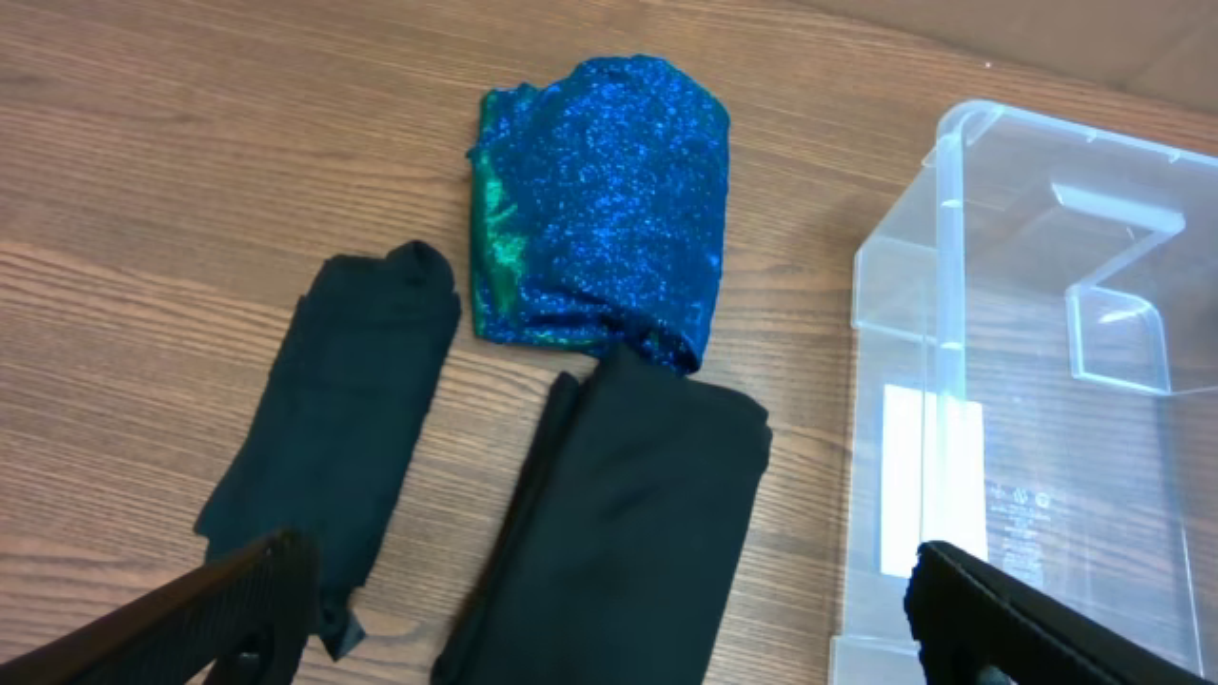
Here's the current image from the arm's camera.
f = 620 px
With 12 o'clock as straight ahead, which is closer to the direction of the container seen at (1038, 255) for a viewer at the camera looking where it looks: 3 o'clock or 9 o'clock?
A. 9 o'clock
B. 3 o'clock
B
Would a gripper nudging the black cloth seen at (311, 482) straight to the image's closest side edge push it left or right?
A. right
B. left
B
